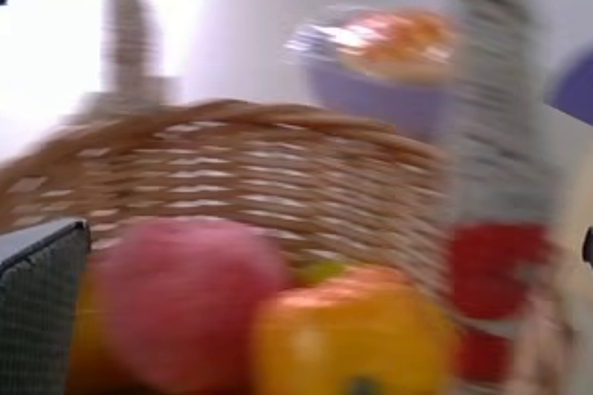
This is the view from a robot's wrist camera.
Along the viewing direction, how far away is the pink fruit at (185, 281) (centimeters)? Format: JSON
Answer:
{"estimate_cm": 22.3}
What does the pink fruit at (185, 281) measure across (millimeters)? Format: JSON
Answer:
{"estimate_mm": 49}
